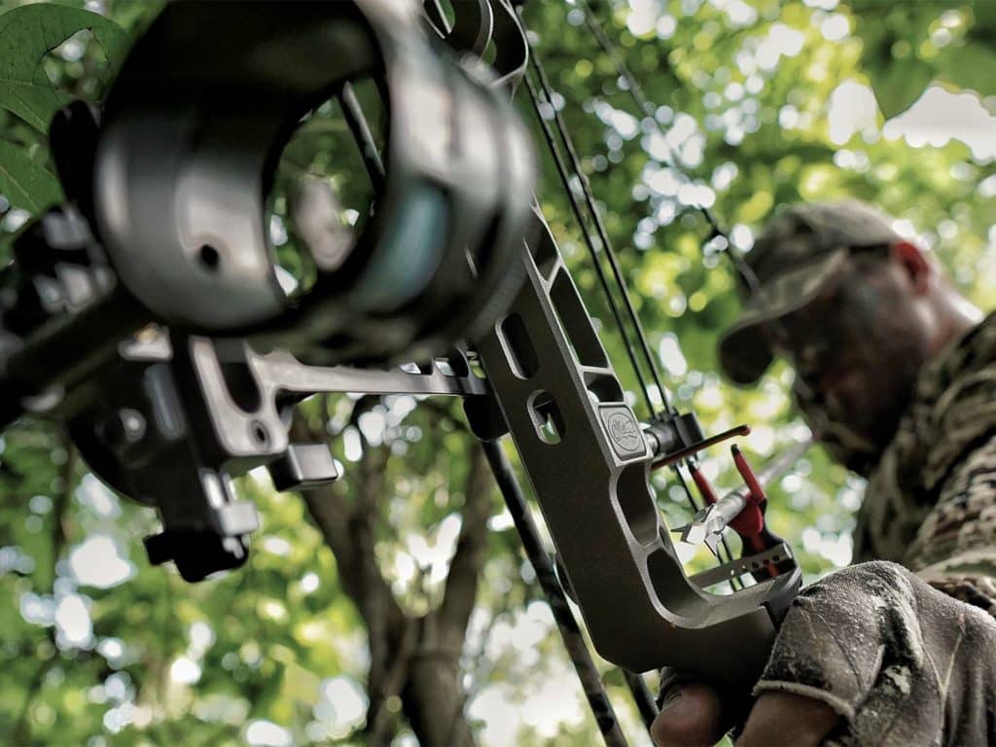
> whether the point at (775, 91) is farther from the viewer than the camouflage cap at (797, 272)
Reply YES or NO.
YES
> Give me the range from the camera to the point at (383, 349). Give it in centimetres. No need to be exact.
Close to 80 centimetres.
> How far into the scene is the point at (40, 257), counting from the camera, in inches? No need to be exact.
32 inches or so.
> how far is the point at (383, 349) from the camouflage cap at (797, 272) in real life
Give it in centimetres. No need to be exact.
approx 93 centimetres
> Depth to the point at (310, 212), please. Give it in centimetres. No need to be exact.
Somewhere near 89 centimetres.
